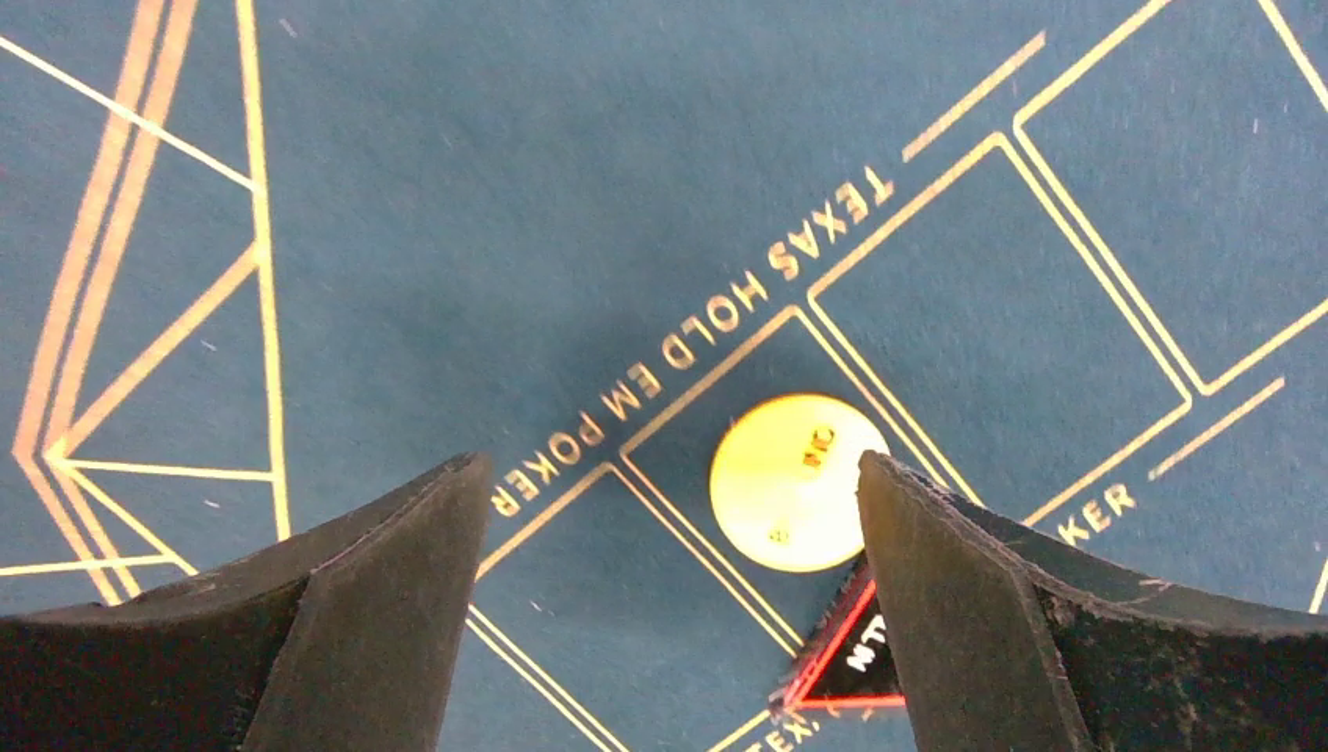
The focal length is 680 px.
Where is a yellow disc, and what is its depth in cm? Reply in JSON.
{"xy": [790, 450], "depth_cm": 17.7}
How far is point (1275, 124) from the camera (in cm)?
16.0
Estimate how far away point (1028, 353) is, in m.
0.173
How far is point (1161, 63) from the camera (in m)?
0.157
